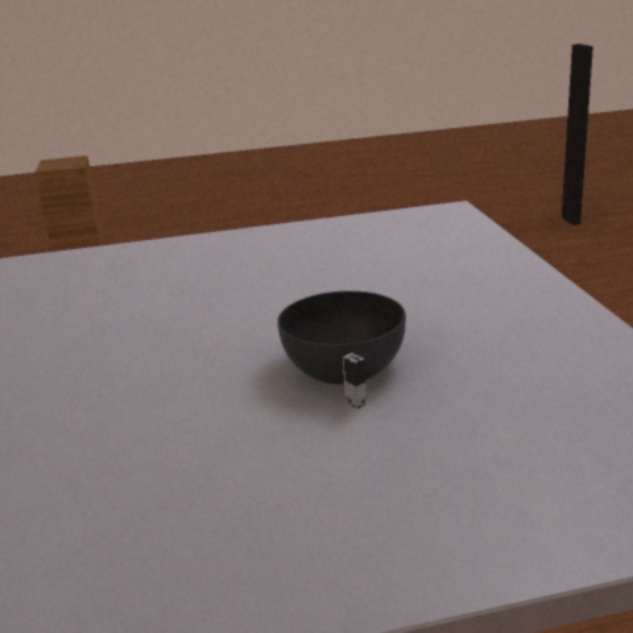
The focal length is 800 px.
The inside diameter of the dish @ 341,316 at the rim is 12.3 cm.
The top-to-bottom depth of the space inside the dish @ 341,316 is 5.3 cm.
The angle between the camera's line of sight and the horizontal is 25°.
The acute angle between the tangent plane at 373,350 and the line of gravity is 5°.
